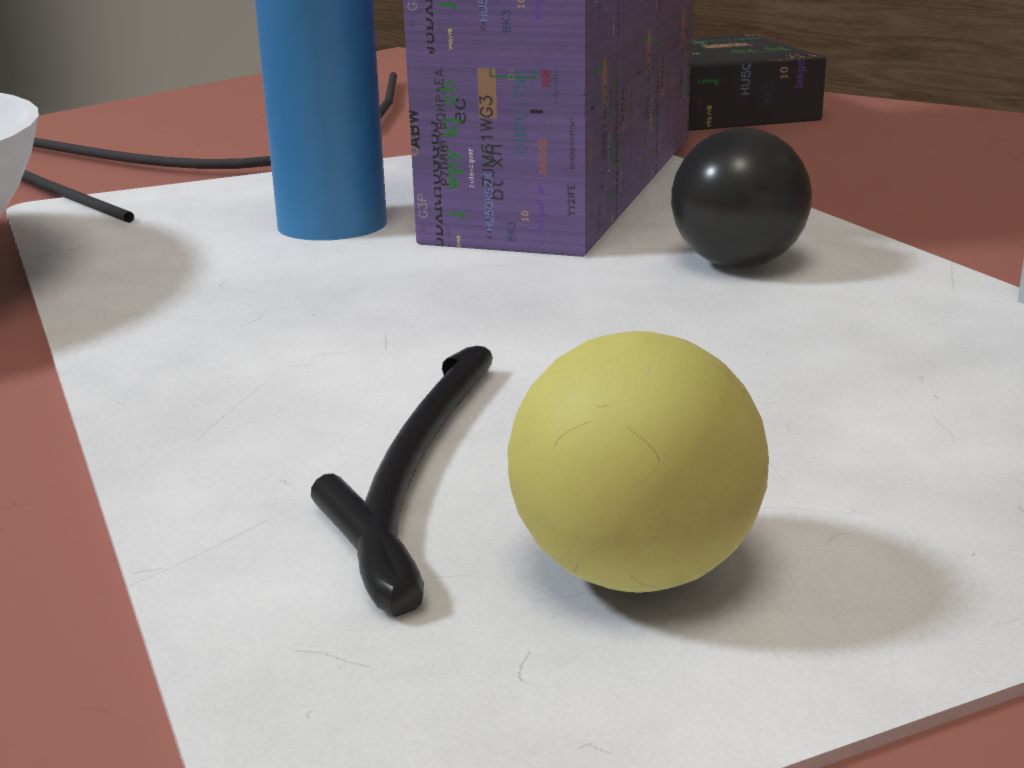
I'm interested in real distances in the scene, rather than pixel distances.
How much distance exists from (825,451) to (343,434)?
0.10 m

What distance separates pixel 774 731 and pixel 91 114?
21.01 inches

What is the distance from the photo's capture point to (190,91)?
26.41 inches

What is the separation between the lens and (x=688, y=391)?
19.3cm

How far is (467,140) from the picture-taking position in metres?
0.38

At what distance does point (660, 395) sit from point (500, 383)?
0.11 metres

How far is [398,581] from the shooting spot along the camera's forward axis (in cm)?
20.5

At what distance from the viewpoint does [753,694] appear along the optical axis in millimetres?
187

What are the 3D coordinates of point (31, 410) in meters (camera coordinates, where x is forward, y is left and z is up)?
(0.293, 0.111, -0.006)

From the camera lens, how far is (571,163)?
0.37 metres

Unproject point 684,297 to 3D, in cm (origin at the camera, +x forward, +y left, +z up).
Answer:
(34.7, -4.7, 2.4)

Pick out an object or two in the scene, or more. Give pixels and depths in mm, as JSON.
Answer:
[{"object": "ball", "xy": [638, 461], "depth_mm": 189}]

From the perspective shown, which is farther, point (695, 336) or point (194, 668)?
point (695, 336)

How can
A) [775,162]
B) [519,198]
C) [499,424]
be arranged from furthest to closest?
[519,198], [775,162], [499,424]

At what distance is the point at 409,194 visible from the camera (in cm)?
45.5

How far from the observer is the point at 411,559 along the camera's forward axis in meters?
0.21

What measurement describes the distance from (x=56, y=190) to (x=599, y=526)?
0.34 metres
